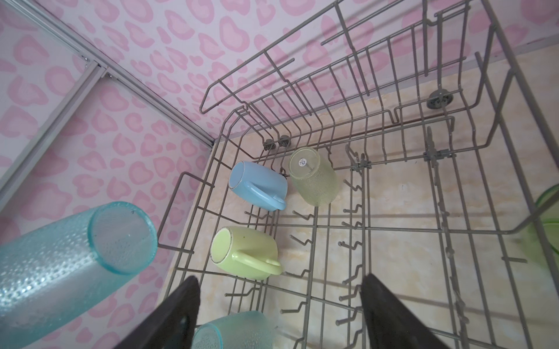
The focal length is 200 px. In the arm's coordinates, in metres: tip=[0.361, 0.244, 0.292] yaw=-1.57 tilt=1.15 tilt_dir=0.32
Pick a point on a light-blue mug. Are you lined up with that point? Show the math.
Light-blue mug: pixel (257, 187)
Where the gripper would land if lowered vertically: (385, 303)
Error right in the image ≈ -0.152 m
Error up in the image ≈ 0.176 m
Image right, in the arm's axes = (cos(yaw), sin(yaw)) = (cos(-1.57), sin(-1.57)) = (0.001, -1.000)
Image up, in the arm's axes = (-sin(yaw), cos(yaw)) = (1.000, 0.001)
Move = error right * image right + error up * image up = -0.152 * (0.001, -1.000) + 0.176 * (1.000, 0.001) = (0.176, 0.152) m
New position = tip + move = (0.361, 0.244) + (0.176, 0.152) = (0.537, 0.396) m
Length of the move = sqrt(0.176^2 + 0.152^2) = 0.233 m
Lined up (within 0.02 m)? 0.233 >= 0.02, so no
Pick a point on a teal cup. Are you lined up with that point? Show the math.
Teal cup: pixel (60, 262)
Where the gripper would land if lowered vertically: (385, 303)
Error right in the image ≈ -0.132 m
Error up in the image ≈ 0.016 m
Image right, in the arm's axes = (cos(yaw), sin(yaw)) = (cos(-1.57), sin(-1.57)) = (0.001, -1.000)
Image up, in the arm's axes = (-sin(yaw), cos(yaw)) = (1.000, 0.001)
Move = error right * image right + error up * image up = -0.132 * (0.001, -1.000) + 0.016 * (1.000, 0.001) = (0.016, 0.132) m
New position = tip + move = (0.361, 0.244) + (0.016, 0.132) = (0.377, 0.376) m
Length of the move = sqrt(0.016^2 + 0.132^2) = 0.133 m
Lined up (within 0.02 m)? 0.133 >= 0.02, so no
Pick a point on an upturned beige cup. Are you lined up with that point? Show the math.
Upturned beige cup: pixel (313, 178)
Where the gripper would land if lowered vertically: (385, 303)
Error right in the image ≈ -0.036 m
Error up in the image ≈ 0.149 m
Image right, in the arm's axes = (cos(yaw), sin(yaw)) = (cos(-1.57), sin(-1.57)) = (0.001, -1.000)
Image up, in the arm's axes = (-sin(yaw), cos(yaw)) = (1.000, 0.001)
Move = error right * image right + error up * image up = -0.036 * (0.001, -1.000) + 0.149 * (1.000, 0.001) = (0.149, 0.036) m
New position = tip + move = (0.361, 0.244) + (0.149, 0.036) = (0.510, 0.280) m
Length of the move = sqrt(0.149^2 + 0.036^2) = 0.153 m
Lined up (within 0.02 m)? 0.153 >= 0.02, so no
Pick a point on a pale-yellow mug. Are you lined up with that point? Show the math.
Pale-yellow mug: pixel (244, 254)
Where the gripper would land if lowered vertically: (385, 303)
Error right in the image ≈ -0.165 m
Error up in the image ≈ 0.063 m
Image right, in the arm's axes = (cos(yaw), sin(yaw)) = (cos(-1.57), sin(-1.57)) = (0.001, -1.000)
Image up, in the arm's axes = (-sin(yaw), cos(yaw)) = (1.000, 0.001)
Move = error right * image right + error up * image up = -0.165 * (0.001, -1.000) + 0.063 * (1.000, 0.001) = (0.063, 0.165) m
New position = tip + move = (0.361, 0.244) + (0.063, 0.165) = (0.424, 0.409) m
Length of the move = sqrt(0.063^2 + 0.165^2) = 0.177 m
Lined up (within 0.02 m)? 0.177 >= 0.02, so no
